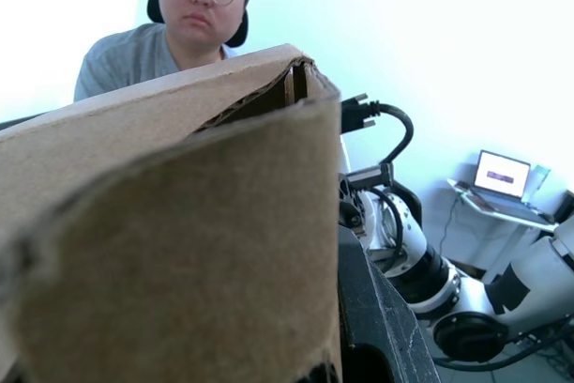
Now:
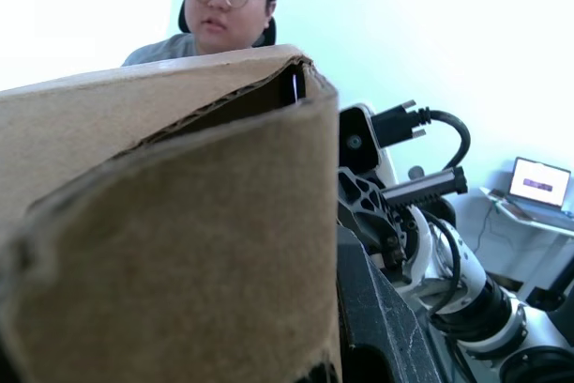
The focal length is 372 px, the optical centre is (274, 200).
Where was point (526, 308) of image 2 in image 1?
[464, 278]
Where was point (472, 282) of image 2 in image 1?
[412, 250]
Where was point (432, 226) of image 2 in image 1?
[382, 202]
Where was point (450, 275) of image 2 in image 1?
[393, 244]
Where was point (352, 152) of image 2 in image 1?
hidden
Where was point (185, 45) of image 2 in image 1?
[153, 36]
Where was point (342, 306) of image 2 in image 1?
on the gripper
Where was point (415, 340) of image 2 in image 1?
on the gripper
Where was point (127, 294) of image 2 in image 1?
on the gripper
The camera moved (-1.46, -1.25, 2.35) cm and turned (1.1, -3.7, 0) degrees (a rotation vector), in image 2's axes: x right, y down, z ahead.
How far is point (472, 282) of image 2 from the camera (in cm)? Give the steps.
Same point in image 1: (412, 250)
Lens distortion: small
With the camera's turn undone = (412, 250) rotated by (-1.1, 3.7, 0) degrees = (440, 259)
Parallax in x = 440 - 472 = -32 px
Pixels from centre = 440 - 274 = 166 px
Depth = (focal length · move right - pixels from centre · move ahead) / parallax = (372 · (-1.46) - 166 · 2.35) / (-32) = (-543.12 - 390.1) / (-32) = -933.22 / (-32) = 29.2 cm
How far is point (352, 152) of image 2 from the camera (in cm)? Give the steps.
Same point in image 1: hidden, so can't triangulate
Estimated depth ≈ 21.1 cm
